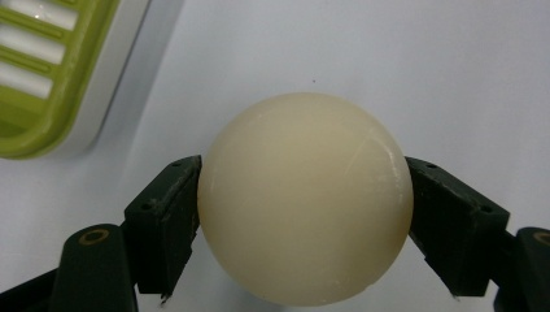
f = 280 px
Question: Which has the larger depth value, the ball at (305, 198) or the point at (267, 14)?
Answer: the point at (267, 14)

Question: 30 cm: is the point at (428, 70) farther than that from the camera? Write 1 for yes and 0 for no.
Answer: 0

Question: What's the distance from my viewpoint to the point at (298, 282)?
Answer: 7.7 cm

Question: When you look at this photo, can you tell me which of the two, the point at (47, 243) or the point at (485, 242), is positioned farther away from the camera that took it?
Answer: the point at (47, 243)

Question: What's the distance to the point at (415, 229) from the camera position?
Answer: 8.7 cm

Question: If I drew a straight line from the point at (298, 282) to the ball at (305, 198), how long would it be?
Answer: 2.4 cm

Question: What's the depth of the point at (88, 139) in this frame?
Answer: 13.0 cm

